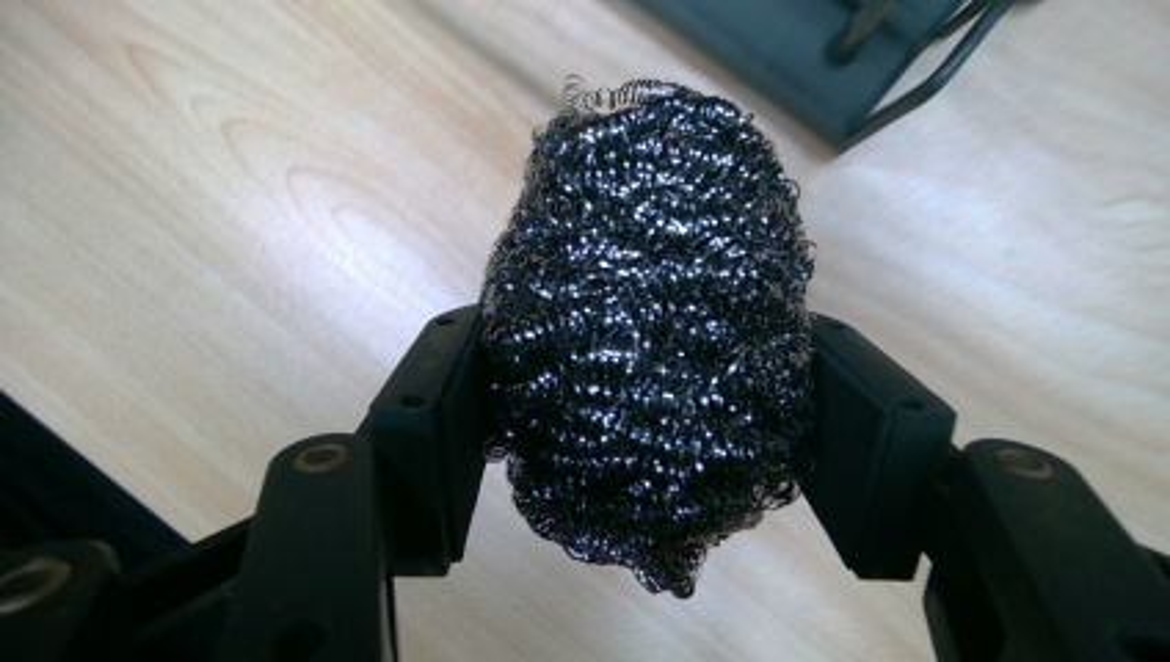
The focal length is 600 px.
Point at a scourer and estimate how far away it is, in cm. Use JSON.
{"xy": [647, 337], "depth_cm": 7.1}
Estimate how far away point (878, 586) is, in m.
0.20
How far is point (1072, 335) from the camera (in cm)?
18.5
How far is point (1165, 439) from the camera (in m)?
0.18
